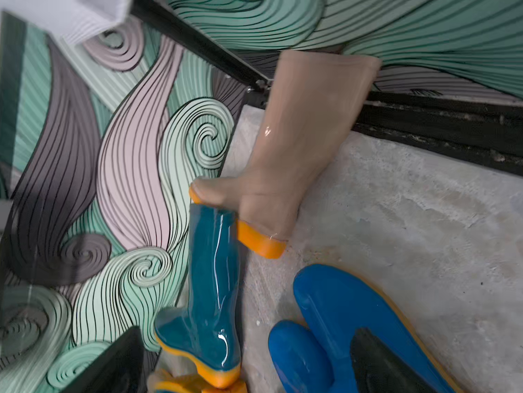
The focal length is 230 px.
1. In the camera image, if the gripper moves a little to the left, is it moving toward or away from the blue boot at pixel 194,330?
toward
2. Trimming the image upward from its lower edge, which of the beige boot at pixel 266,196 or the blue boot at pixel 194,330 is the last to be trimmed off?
the beige boot
